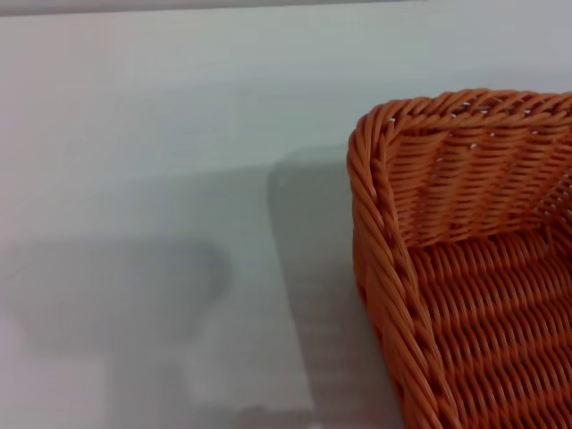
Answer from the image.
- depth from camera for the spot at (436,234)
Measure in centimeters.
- 36.3 centimeters.
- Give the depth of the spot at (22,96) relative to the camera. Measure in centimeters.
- 37.4 centimeters.
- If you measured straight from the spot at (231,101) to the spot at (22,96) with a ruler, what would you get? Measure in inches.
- 5.6 inches.
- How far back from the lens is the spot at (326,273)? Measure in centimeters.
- 35.6 centimeters.
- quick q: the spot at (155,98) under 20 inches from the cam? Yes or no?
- Yes.
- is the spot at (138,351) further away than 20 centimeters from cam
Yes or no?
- Yes.
